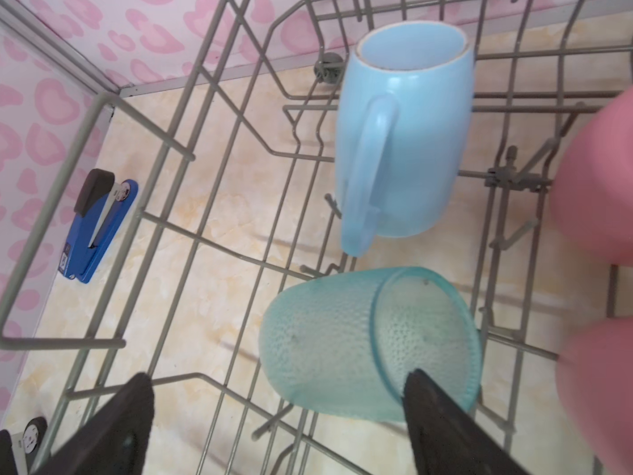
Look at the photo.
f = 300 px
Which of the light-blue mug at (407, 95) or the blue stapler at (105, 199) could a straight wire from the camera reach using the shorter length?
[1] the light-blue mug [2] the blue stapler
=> [1]
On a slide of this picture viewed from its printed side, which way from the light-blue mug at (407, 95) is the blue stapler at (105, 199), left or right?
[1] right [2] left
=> [2]
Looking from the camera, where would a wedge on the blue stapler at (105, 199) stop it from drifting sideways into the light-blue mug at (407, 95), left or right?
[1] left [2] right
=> [2]
